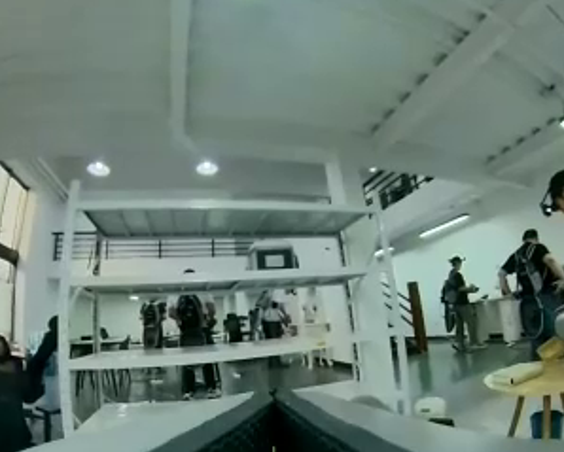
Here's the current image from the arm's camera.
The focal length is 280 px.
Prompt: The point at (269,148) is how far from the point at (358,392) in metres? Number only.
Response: 2.08

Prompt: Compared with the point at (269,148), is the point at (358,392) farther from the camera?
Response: No.

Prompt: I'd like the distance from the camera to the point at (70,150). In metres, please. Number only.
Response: 1.97

